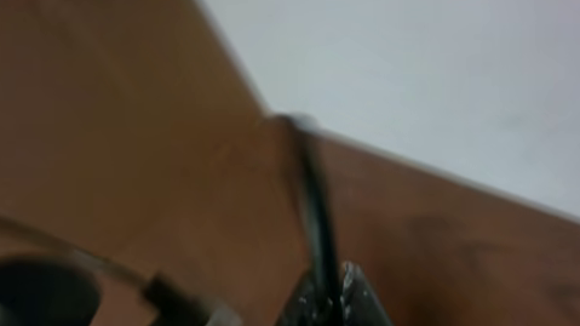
Prompt: Is the spot at pixel (50,274) nearer the camera than the spot at pixel (250,308), or is it the reverse? Tell me briefly.
Response: The spot at pixel (50,274) is closer to the camera.

Prompt: Would you say the spot at pixel (398,261) is behind the spot at pixel (10,324), depth-wise, from the camera's view? True or false?
Response: True.

Prompt: Depth to the spot at pixel (47,276), please. (Unit: centimetres) Tell me briefly.
Response: Estimated at 22.9 cm.

